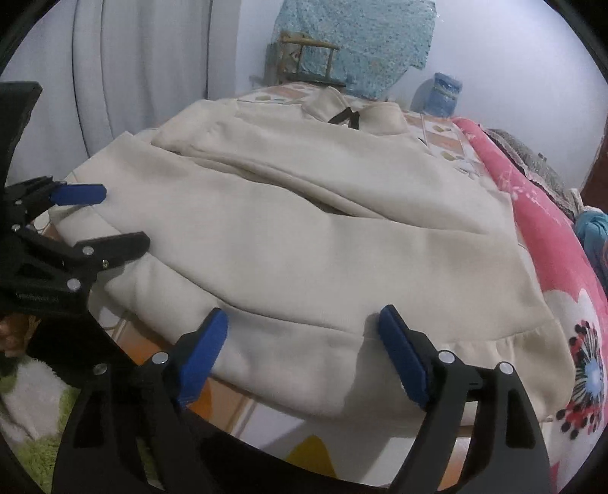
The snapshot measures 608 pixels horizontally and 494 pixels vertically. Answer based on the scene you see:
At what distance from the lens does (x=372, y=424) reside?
9.0 cm

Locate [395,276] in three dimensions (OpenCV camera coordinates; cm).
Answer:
(6.0, 1.6, 13.9)

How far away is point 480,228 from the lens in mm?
148

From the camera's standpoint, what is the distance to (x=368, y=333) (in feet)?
0.370

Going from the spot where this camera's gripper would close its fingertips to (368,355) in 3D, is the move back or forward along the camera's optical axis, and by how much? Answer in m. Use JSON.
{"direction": "back", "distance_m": 0.027}

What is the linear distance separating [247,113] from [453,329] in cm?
32.9

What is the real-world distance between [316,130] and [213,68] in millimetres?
1847

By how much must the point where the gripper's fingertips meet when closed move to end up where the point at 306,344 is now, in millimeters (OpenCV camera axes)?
(2, 9, -22)

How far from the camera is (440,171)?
22.9cm

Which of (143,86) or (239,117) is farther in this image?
(143,86)

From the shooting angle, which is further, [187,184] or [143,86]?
[143,86]

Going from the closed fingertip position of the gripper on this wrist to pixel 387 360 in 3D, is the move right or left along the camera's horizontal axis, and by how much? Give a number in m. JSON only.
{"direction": "right", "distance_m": 0.041}

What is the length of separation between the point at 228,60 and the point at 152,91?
682 millimetres

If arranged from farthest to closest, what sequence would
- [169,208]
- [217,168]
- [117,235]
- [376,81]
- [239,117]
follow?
[376,81] → [239,117] → [217,168] → [169,208] → [117,235]

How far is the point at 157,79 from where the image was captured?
93.2cm

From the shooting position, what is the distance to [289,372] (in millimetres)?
98

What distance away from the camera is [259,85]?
5.585 ft

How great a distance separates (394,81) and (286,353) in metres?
2.172

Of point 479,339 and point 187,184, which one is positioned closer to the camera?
point 479,339

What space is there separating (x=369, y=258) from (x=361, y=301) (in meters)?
0.032

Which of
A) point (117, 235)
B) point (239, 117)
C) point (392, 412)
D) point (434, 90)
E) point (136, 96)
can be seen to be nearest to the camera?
point (392, 412)

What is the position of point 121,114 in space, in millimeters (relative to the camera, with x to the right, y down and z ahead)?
(-985, -749, 835)

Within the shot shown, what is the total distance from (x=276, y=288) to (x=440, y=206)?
14.2cm

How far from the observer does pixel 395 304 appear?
12.6cm

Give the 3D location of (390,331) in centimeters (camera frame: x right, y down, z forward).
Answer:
(4.1, 3.7, 9.8)

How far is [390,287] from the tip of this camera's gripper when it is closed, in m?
0.056

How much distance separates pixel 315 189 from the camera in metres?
0.172
